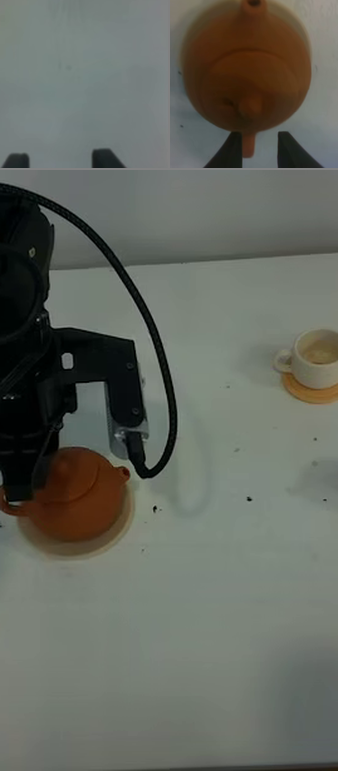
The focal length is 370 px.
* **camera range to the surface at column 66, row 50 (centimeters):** 48
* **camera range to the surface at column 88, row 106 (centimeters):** 43
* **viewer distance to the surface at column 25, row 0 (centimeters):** 53
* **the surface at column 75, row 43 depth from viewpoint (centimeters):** 48
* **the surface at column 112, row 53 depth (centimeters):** 47
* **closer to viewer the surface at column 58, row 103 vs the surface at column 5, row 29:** surface at column 58, row 103
